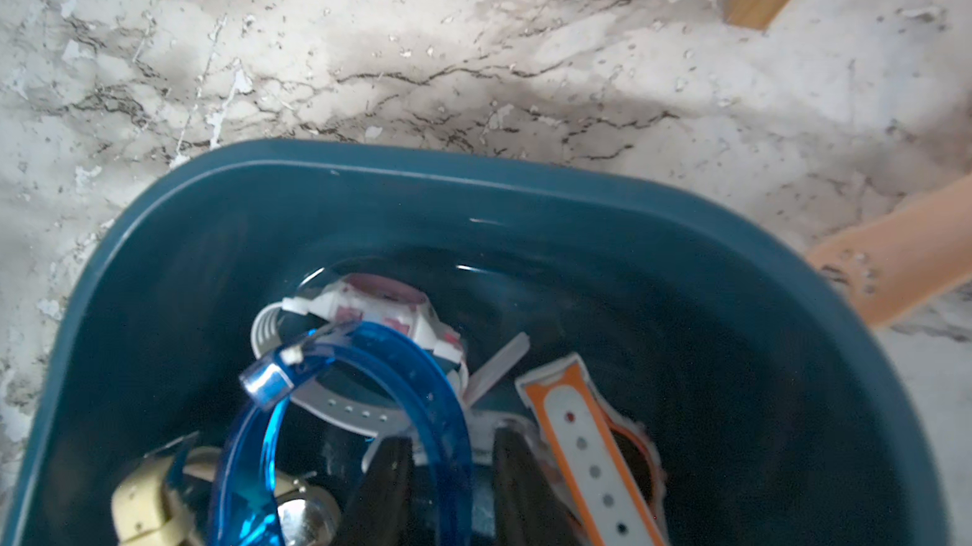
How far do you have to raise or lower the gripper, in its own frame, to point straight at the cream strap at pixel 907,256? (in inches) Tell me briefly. Shift 1.3 inches up.
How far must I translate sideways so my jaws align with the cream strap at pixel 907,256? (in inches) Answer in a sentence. Relative to the jaws, the side-to-side position of the cream strap at pixel 907,256 is 4.6 inches to the right.
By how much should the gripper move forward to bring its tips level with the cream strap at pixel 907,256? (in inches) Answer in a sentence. The cream strap at pixel 907,256 lies ahead of the gripper tips, along the gripper axis, by 1.2 inches.
